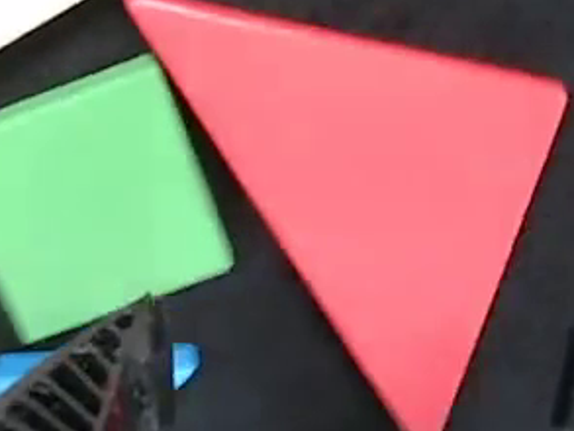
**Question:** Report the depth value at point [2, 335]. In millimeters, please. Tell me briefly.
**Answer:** Approximately 153 mm.

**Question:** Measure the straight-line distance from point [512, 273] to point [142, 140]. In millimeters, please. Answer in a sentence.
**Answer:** My estimate is 76 mm.

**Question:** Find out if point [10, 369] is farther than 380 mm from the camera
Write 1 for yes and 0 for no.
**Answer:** 0

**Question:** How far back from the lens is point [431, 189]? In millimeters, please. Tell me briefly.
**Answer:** 152 mm, roughly.

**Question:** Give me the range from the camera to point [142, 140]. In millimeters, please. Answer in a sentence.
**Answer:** It's about 136 mm away.

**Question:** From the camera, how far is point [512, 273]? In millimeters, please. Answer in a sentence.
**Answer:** Its depth is about 170 mm.

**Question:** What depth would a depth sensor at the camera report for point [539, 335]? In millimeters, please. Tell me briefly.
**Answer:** Roughly 177 mm.

